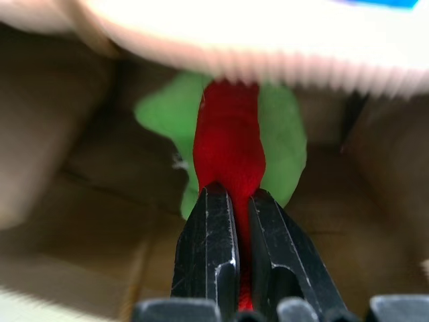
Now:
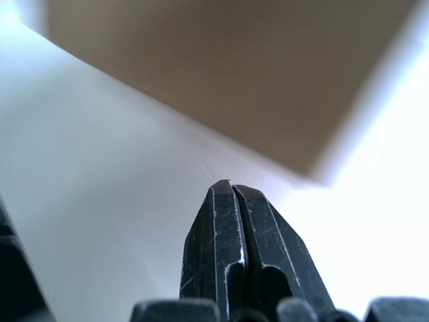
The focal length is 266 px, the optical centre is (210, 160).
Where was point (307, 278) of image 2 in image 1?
on the gripper
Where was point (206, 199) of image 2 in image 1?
on the gripper
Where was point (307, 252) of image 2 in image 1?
on the gripper
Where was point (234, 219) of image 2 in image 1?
on the gripper
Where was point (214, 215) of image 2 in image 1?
on the gripper
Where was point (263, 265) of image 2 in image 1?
on the gripper
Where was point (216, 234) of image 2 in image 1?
on the gripper
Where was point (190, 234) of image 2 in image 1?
on the gripper
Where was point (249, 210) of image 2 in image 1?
on the gripper
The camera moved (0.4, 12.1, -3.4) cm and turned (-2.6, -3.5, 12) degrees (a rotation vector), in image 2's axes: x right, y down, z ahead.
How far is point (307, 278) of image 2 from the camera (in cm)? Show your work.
In image 1: it moves with the camera, so can't triangulate
Depth by eye: about 5.8 cm
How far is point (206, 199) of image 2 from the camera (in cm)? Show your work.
In image 1: it moves with the camera, so can't triangulate
Depth by eye: about 7.8 cm
